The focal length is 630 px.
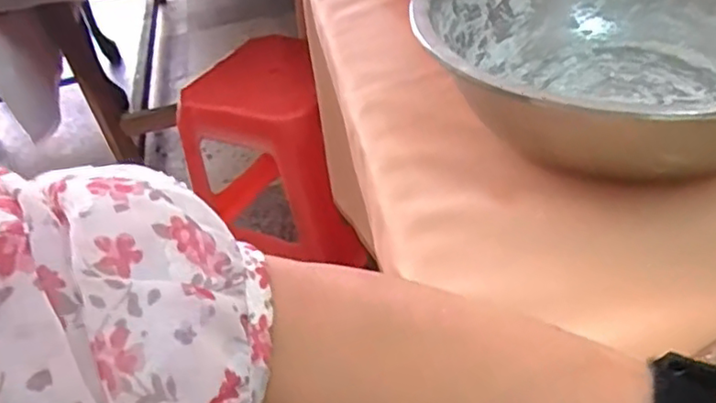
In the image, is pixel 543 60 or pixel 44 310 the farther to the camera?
pixel 543 60

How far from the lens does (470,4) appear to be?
1.925ft

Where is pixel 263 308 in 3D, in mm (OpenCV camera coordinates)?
(-25, 29, 176)

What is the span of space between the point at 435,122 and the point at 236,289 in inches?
16.35

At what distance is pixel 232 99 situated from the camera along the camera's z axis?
115.0cm

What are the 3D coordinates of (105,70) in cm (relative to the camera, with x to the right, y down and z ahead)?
(-86.9, -46.2, 236.7)

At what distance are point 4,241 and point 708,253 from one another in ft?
1.292

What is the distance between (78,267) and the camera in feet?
0.504

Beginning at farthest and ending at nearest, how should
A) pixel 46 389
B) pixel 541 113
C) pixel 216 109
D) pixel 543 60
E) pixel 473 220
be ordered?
1. pixel 216 109
2. pixel 543 60
3. pixel 473 220
4. pixel 541 113
5. pixel 46 389

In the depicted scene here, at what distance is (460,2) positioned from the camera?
0.574 meters

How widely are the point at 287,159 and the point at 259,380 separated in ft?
3.379

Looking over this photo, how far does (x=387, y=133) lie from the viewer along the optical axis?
1.841ft

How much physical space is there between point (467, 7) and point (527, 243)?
259 mm

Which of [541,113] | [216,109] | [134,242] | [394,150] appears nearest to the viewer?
[134,242]

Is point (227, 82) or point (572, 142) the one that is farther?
point (227, 82)

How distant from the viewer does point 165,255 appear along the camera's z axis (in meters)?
0.164

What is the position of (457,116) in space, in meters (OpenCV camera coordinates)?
(0.092, -0.077, 0.569)

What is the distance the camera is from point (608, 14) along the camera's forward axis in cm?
62.1

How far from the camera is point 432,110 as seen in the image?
0.580 metres

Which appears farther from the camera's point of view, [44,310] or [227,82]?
[227,82]

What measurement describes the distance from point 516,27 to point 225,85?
68.5 cm

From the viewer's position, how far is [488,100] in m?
0.402

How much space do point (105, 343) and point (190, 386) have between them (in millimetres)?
20
